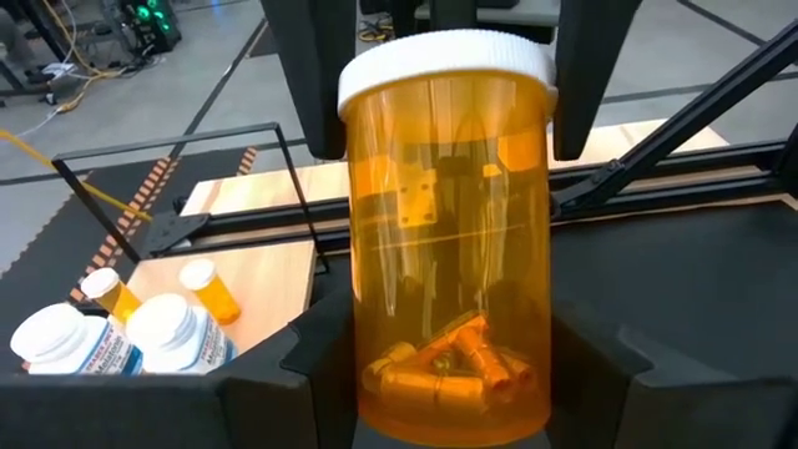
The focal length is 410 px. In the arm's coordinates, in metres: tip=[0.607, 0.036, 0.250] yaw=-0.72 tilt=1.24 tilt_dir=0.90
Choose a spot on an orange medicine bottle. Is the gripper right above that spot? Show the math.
Orange medicine bottle: pixel (449, 251)
Spot straight below the gripper: (439, 298)
Error right in the image ≈ 0.003 m
Error up in the image ≈ -0.024 m (measured parallel to the ground, though from here the point appears above the landing spot)
Image right, in the arm's axes = (cos(yaw), sin(yaw)) = (cos(-0.72), sin(-0.72)) = (0.752, -0.659)
Image up, in the arm's axes = (-sin(yaw), cos(yaw)) = (0.659, 0.752)
Move = error right * image right + error up * image up = 0.003 * (0.752, -0.659) + (-0.024) * (0.659, 0.752) = (-0.014, -0.020) m
New position = tip + move = (0.607, 0.036) + (-0.014, -0.020) = (0.593, 0.016) m
Distance to move = sqrt((-0.014)^2 + (-0.020)^2) = 0.024 m
Lined up (within 0.02 m)? 0.024 >= 0.02, so no
